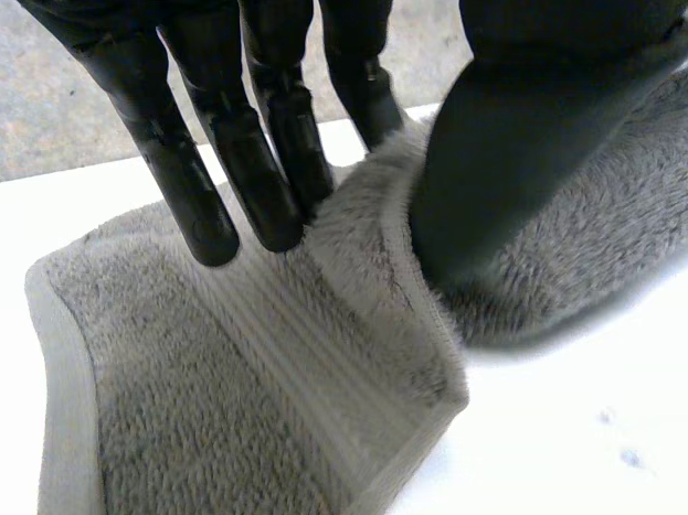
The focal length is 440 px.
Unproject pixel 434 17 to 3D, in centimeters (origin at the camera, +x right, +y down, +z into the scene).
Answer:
(15.9, -42.4, 76.1)

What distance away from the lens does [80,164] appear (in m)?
0.614

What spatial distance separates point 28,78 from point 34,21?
0.070m

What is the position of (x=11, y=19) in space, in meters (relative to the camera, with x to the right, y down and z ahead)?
(-0.411, -0.295, 0.532)

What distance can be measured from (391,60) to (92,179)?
1.692ft

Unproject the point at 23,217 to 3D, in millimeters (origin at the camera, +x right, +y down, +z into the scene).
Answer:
(-357, -44, 477)

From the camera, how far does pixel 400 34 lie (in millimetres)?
746

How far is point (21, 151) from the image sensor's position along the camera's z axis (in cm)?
58.3

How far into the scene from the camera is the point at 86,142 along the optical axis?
610 mm

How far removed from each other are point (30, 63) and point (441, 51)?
64.0 cm

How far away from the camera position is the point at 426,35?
76.7 centimetres

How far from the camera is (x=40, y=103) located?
572mm

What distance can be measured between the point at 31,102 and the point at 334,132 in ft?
1.347

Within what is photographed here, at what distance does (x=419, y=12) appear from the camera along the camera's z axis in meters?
0.746

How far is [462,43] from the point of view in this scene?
0.803m

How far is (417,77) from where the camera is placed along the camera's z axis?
2.588 ft

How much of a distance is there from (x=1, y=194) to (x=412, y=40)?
0.666 meters

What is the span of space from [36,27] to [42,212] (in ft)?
0.829
